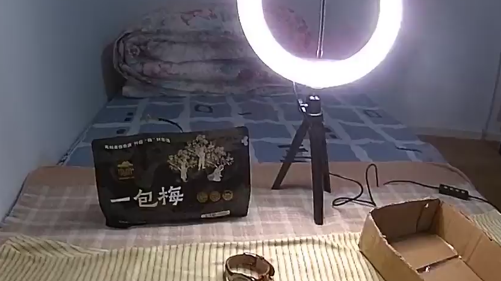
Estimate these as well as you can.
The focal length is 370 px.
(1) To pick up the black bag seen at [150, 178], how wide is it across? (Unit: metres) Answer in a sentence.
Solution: Edge to edge, the black bag seen at [150, 178] spans 0.142 m.
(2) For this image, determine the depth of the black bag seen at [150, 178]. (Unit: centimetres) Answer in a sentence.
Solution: The camera is separated from the black bag seen at [150, 178] by 56.0 cm.
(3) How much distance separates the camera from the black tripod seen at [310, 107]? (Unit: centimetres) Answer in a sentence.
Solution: The camera sees the black tripod seen at [310, 107] at a depth of 56.3 cm.
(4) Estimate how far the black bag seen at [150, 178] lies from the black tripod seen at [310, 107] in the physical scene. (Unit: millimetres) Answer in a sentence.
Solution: The estimated distance from the black bag seen at [150, 178] to the black tripod seen at [310, 107] is 276 mm.
